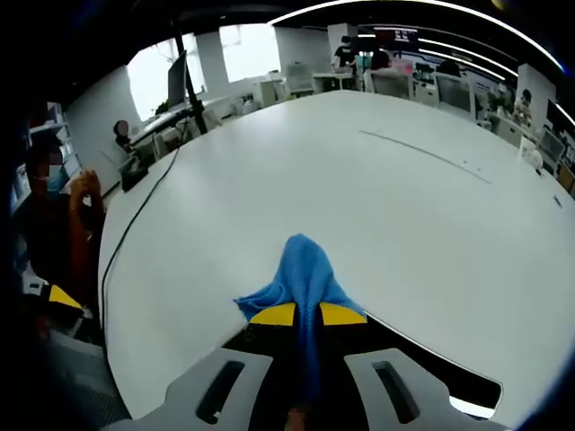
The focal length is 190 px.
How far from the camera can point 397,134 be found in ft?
1.102

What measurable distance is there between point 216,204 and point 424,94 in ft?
8.281

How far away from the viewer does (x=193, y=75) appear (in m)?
2.890

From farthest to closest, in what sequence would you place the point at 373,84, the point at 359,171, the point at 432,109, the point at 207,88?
the point at 207,88
the point at 373,84
the point at 432,109
the point at 359,171

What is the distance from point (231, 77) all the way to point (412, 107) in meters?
4.643

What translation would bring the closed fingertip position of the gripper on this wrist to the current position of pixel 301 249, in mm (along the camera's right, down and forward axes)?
(-9, -35, 3)

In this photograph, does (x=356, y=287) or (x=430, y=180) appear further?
(x=430, y=180)

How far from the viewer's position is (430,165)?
243 millimetres

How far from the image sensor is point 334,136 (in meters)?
0.341

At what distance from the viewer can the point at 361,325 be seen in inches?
3.08

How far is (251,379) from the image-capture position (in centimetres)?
4.5

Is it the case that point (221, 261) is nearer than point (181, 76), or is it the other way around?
point (221, 261)

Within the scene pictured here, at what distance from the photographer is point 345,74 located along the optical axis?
9.057 ft

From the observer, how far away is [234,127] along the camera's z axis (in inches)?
19.60

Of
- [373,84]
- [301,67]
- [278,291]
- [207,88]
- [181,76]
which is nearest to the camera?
[278,291]

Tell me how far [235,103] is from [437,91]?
4.302 metres

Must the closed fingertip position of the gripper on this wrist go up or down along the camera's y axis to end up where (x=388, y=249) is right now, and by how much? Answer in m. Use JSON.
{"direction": "up", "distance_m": 0.030}

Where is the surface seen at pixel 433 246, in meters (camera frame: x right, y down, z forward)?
(0.129, 0.025, 0.148)

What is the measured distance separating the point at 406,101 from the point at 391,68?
1098mm

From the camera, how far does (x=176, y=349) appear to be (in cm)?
10.8

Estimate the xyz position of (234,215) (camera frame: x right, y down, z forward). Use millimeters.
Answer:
(-74, -6, 214)

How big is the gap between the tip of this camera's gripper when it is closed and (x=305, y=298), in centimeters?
2.2

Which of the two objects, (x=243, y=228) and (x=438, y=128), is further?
(x=438, y=128)

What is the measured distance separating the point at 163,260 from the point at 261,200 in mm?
141

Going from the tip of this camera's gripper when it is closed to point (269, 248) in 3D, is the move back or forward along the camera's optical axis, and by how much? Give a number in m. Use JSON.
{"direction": "forward", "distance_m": 0.047}

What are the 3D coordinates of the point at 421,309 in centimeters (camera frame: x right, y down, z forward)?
(9.4, 6.8, 11.1)

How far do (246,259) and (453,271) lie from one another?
0.192m
